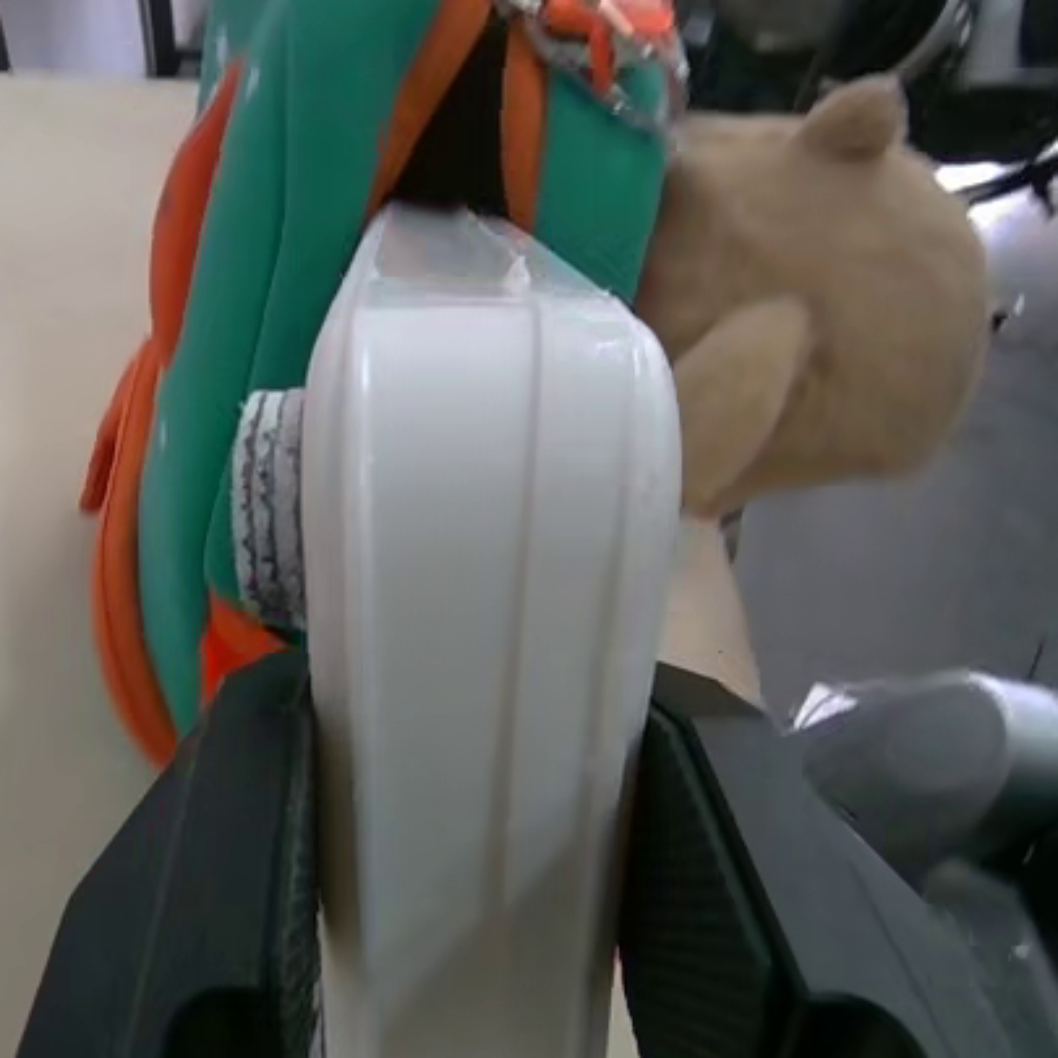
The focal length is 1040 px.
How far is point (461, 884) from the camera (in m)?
0.077
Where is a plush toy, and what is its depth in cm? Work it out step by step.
Position in the image: (811, 299)
Edge pixels: (771, 118), (856, 476)
Size in the image = sqrt((856 - 771)**2 + (476 - 118)**2) = 368 px
True size ~ 7.0 cm
Distance from the camera = focal length * true size / size in the image = 1040 * 7.0 / 368 = 19.8 cm
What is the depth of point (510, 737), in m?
0.073
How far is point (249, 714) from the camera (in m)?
0.078
